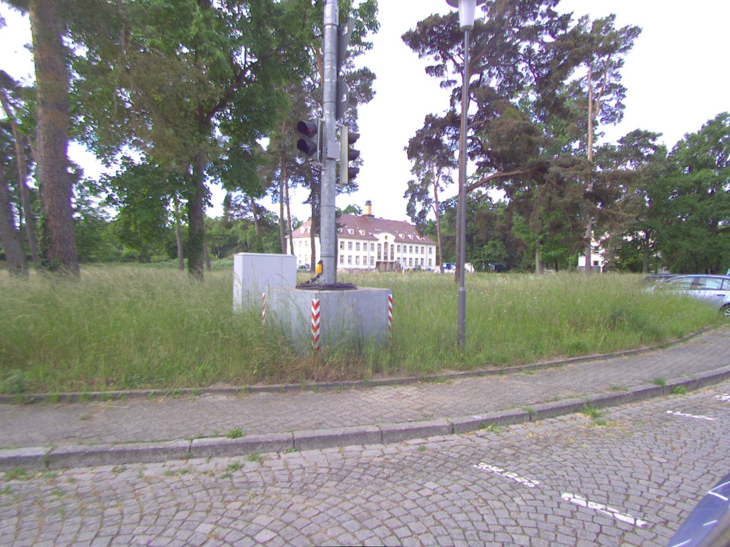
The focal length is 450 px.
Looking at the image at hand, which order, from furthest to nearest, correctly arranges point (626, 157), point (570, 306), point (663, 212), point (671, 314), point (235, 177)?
point (663, 212), point (626, 157), point (235, 177), point (671, 314), point (570, 306)

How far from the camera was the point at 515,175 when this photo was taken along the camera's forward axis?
20093 mm

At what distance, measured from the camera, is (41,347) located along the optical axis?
5.41m

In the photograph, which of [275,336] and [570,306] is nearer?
[275,336]

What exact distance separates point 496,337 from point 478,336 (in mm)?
365

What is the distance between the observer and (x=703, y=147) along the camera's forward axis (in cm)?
7196

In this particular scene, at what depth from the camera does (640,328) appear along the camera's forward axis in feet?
29.4

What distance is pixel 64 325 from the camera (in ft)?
18.7

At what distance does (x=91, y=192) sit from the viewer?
14954 mm

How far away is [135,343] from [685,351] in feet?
29.9

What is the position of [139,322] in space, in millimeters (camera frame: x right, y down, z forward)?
(-3049, 635, 6089)

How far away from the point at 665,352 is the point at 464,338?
13.6 ft

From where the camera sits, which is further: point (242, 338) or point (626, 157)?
point (626, 157)

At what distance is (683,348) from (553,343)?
2.97 metres

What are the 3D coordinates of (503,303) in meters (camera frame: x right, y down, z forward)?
(2.68, 0.56, 8.86)

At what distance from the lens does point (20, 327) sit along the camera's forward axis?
5237mm

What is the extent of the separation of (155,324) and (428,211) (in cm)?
7013

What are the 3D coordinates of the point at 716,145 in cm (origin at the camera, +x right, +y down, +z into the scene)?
(5557, -1948, 7219)

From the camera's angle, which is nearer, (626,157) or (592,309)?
(592,309)

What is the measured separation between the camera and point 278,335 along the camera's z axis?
19.0 ft

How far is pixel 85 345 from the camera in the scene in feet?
17.9

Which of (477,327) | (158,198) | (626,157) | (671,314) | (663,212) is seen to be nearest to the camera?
(477,327)

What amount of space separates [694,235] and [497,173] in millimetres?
62338
